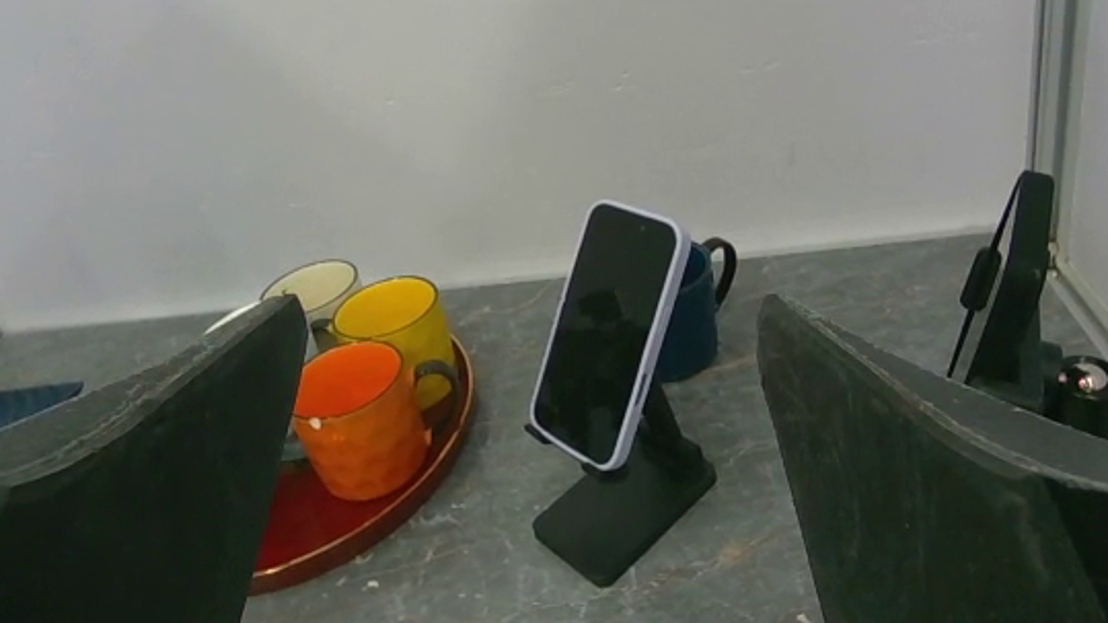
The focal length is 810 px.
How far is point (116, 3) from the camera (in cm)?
78.2
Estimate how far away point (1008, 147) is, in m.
0.72
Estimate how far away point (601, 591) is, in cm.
48.0
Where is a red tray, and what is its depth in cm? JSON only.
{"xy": [317, 531], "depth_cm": 56.4}
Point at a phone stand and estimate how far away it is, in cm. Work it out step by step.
Location: (613, 515)
Opposite edges: (570, 564), (681, 435)
Size in pixels = √((681 - 570)² + (564 - 435)²) = 170 px
Actual size ≈ 11.0 cm
Distance = focal length · actual size / size in pixels = 810 · 11.0 / 170 = 52.4 cm
